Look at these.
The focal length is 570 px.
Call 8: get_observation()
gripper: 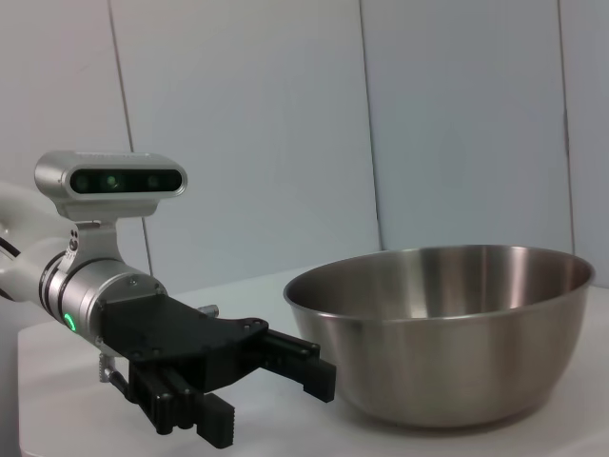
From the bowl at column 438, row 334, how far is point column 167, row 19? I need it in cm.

69

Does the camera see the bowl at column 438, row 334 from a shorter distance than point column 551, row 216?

Yes.

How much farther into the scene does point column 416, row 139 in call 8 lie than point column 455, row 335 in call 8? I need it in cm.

57

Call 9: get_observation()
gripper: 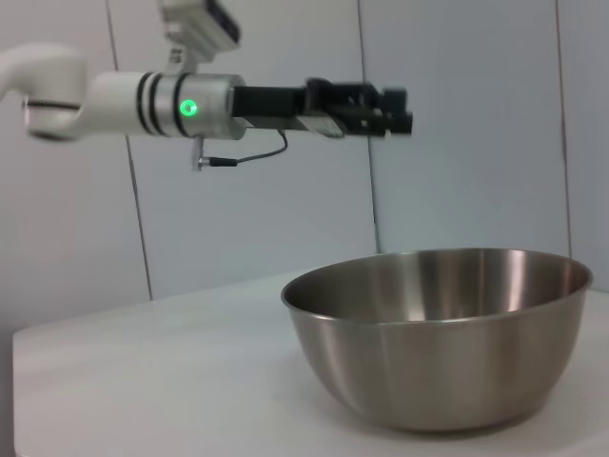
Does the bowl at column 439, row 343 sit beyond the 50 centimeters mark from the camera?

No.

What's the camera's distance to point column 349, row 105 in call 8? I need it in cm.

99

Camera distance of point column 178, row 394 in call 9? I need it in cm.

49

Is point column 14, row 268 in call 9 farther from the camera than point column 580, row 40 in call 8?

Yes.

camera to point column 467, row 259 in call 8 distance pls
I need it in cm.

50

